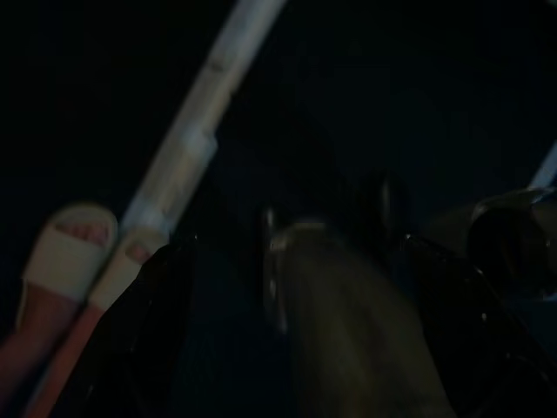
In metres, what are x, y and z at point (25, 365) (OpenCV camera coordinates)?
(-0.361, 0.221, 0.495)

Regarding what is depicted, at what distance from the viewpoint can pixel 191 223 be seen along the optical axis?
0.614m

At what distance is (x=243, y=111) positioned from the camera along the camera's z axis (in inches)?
24.62

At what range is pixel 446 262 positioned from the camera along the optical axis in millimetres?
87

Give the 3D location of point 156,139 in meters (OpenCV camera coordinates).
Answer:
(-0.216, -0.117, 0.604)

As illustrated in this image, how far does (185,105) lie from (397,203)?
42.8 centimetres

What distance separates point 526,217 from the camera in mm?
279

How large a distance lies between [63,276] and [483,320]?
0.590 metres

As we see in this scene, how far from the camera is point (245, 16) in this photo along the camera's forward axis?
616mm

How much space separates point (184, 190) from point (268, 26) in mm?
322

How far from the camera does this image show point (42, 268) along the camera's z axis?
522mm

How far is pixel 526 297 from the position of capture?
0.279 meters

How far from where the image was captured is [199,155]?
2.019 ft

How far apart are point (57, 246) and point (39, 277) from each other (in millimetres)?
49

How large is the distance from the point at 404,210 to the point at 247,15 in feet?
1.499

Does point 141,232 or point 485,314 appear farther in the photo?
point 141,232

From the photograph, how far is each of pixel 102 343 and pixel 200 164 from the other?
56.8 centimetres

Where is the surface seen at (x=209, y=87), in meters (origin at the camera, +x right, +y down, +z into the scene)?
(-0.128, -0.211, 0.619)

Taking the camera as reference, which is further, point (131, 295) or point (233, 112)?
point (233, 112)

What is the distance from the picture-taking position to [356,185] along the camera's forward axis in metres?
0.663

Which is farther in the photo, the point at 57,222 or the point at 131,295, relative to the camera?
the point at 57,222
